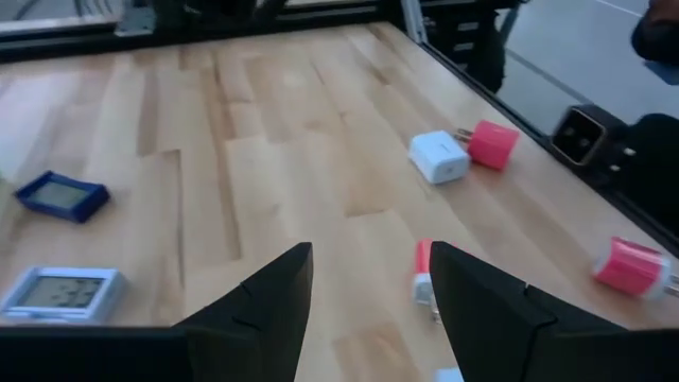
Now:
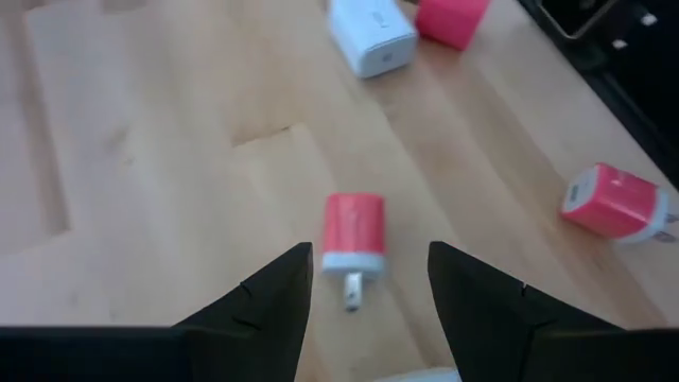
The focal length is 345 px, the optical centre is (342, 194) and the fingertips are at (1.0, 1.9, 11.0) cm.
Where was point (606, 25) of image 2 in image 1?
[602, 156]
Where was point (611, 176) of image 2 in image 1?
[621, 243]
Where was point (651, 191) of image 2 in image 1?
[654, 255]
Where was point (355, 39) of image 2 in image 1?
[429, 158]
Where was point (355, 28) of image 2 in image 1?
[429, 152]
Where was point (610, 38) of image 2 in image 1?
[607, 164]
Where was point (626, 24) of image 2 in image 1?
[615, 155]
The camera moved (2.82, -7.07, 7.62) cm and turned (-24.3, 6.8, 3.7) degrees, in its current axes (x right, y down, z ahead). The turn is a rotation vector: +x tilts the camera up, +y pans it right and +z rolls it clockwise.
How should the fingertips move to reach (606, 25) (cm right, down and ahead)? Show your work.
Match in image 1: (602, 156)
Lens distortion: small
Without the rotation = (602, 156) rotated by (24.3, -6.8, -3.7) degrees = (569, -17)
Shift in y = -17 − 25 = -42 px
Pixels from centre = -17 − 194 = -211 px
Depth = (focal length × move down − pixels from centre × move ahead) / shift = (345 × (-7.07) − (-211) × 7.62) / (-42) = (-2439.15 − (-1607.82)) / (-42) = -831.33 / (-42) = 19.8 cm
Right of the camera ≈ 15.4 cm
Down from the camera ≈ -9.8 cm
Offset = (right, down, depth) − fingertips = (15.4, -9.8, 19.8) − (1.0, 1.9, 11.0) = (14.4, -11.7, 8.8) cm
Between the fingers? no
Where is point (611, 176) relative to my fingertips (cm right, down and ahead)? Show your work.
Match in image 1: (621, 243)
Lens distortion: small
Without the rotation = (621, 243) rotated by (24.3, -6.8, -3.7) degrees = (566, 79)
Shift in y = 79 − 176 = -97 px
Pixels from centre = 79 − 194 = -115 px
Depth = (focal length × move down − pixels from centre × move ahead) / shift = (345 × (-7.07) − (-115) × 7.62) / (-97) = (-2439.15 − (-876.3)) / (-97) = -1562.85 / (-97) = 16.1 cm
Right of the camera ≈ 12.7 cm
Down from the camera ≈ -0.8 cm
Offset = (right, down, depth) − fingertips = (12.7, -0.8, 16.1) − (1.0, 1.9, 11.0) = (11.7, -2.7, 5.1) cm
Between the fingers? no
